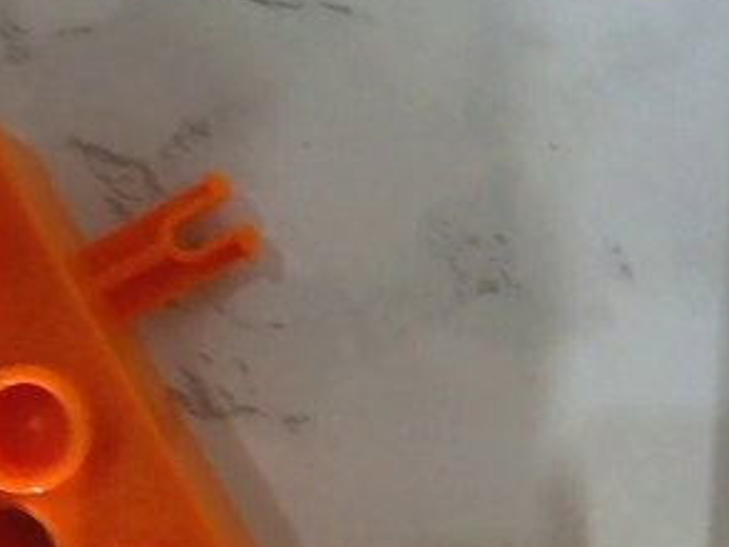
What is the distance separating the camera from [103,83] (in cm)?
9.4

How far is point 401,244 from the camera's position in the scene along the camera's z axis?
0.10 meters

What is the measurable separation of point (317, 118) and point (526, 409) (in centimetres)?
3.5

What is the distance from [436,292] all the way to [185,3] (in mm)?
37

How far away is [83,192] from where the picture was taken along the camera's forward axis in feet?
0.30

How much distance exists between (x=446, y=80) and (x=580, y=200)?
0.058ft

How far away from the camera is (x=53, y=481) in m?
0.07

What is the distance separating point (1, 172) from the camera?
0.07 m

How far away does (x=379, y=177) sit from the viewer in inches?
3.79

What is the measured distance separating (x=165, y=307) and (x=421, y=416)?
27mm

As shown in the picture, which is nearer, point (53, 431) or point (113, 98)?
point (53, 431)

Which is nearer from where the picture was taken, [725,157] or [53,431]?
[53,431]

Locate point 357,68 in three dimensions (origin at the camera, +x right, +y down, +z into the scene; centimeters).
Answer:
(-0.1, -2.0, 9.6)

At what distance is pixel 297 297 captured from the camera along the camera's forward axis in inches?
3.74

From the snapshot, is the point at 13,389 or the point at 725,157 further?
the point at 725,157

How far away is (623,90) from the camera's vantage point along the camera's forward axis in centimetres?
9.9

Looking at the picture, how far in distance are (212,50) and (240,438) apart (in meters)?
0.04

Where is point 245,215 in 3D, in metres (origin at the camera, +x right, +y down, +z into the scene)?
(-0.012, -0.006, 0.095)

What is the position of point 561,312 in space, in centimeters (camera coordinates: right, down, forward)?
(1.9, 0.4, 9.8)

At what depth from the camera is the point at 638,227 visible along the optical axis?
99 mm

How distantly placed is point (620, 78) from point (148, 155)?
47mm
